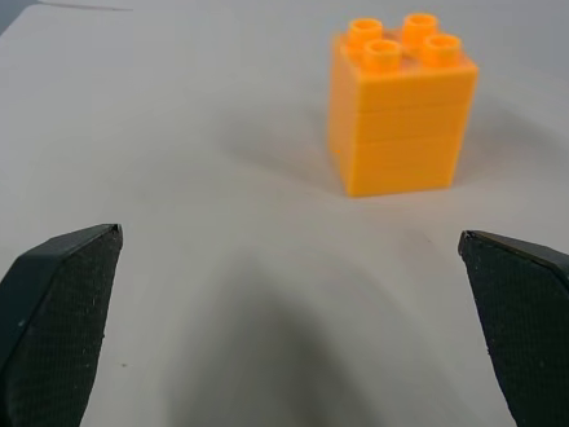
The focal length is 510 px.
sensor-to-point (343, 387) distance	11.3 centimetres
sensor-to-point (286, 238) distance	15.2 centimetres
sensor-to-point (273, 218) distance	16.0 centimetres
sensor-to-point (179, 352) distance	12.1 centimetres
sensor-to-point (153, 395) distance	11.2 centimetres
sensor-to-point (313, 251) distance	14.8 centimetres
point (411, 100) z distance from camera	14.8 centimetres
